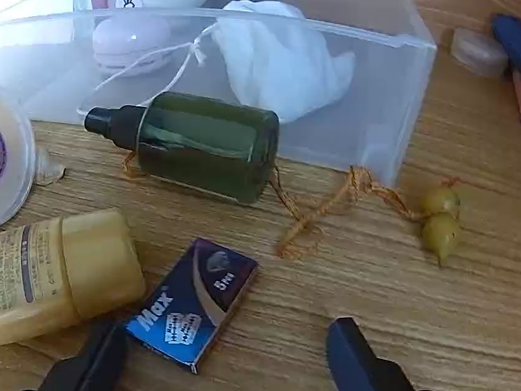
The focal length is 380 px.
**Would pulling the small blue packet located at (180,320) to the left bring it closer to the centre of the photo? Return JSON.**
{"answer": "no"}

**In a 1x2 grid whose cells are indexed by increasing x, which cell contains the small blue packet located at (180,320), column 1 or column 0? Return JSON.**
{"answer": "column 0"}

